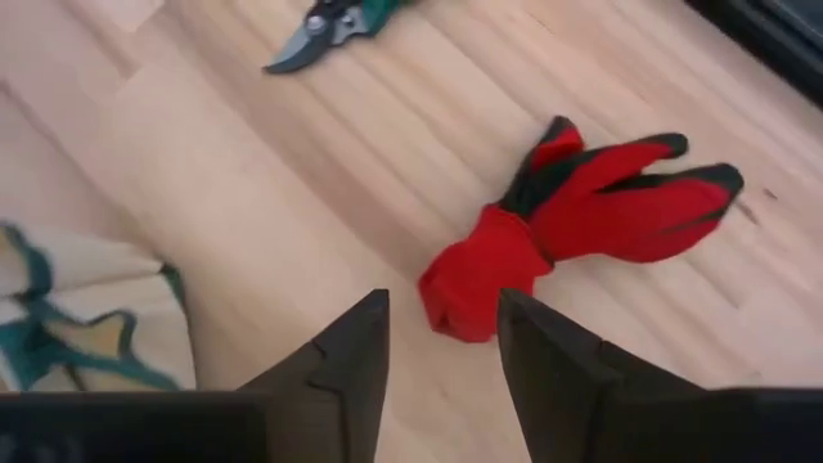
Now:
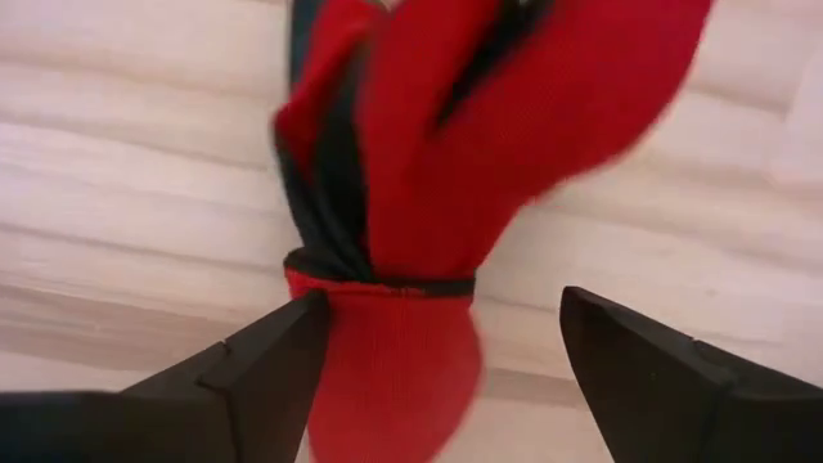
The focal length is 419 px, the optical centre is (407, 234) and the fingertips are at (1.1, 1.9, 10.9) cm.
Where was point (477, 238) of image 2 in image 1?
[570, 248]
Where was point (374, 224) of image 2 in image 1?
[540, 212]
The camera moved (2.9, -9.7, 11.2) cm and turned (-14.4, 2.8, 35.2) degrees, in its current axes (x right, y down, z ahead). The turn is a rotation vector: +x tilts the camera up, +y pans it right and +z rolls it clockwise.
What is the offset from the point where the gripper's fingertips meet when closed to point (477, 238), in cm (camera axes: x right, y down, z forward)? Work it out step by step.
Same point in image 1: (570, 248)
Lens distortion: small
Corrected for the turn = (570, 248) rotated by (14.4, -2.8, -35.2) degrees = (501, 53)
Shift in y = 53 - 238 = -185 px
Pixels from centre = 53 - 234 = -181 px
Depth = (focal length * move down - pixels from centre * move ahead) / shift = (419 * (-9.7) - (-181) * 11.2) / (-185) = (-4064.3 - (-2027.2)) / (-185) = -2037.1 / (-185) = 11.0 cm
Right of the camera = (x - centre x) * depth / focal length = (477 - 407) * 11.0 / 419 = 1.8 cm
Down from the camera = (y - centre y) * depth / focal length = (238 - 234) * 11.0 / 419 = 0.1 cm
From the fingertips = (right, down, depth) - fingertips = (1.8, 0.1, 11.0) - (1.1, 1.9, 10.9) = (0.7, -1.8, 0.1) cm
Would closing now pinch that exact spot? maybe
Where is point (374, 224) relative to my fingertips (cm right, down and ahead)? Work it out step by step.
Same point in image 1: (540, 212)
Lens distortion: small
Corrected for the turn = (540, 212) rotated by (14.4, -2.8, -35.2) degrees = (456, 38)
Shift in y = 38 - 224 = -186 px
Pixels from centre = 38 - 234 = -196 px
Depth = (focal length * move down - pixels from centre * move ahead) / shift = (419 * (-9.7) - (-196) * 11.2) / (-186) = (-4064.3 - (-2195.2)) / (-186) = -1869.1 / (-186) = 10.0 cm
Right of the camera = (x - centre x) * depth / focal length = (374 - 407) * 10.0 / 419 = -0.8 cm
Down from the camera = (y - centre y) * depth / focal length = (224 - 234) * 10.0 / 419 = -0.2 cm
From the fingertips = (right, down, depth) - fingertips = (-0.8, -0.2, 10.0) - (1.1, 1.9, 10.9) = (-1.9, -2.1, -0.9) cm
Would closing now pinch that exact spot? no
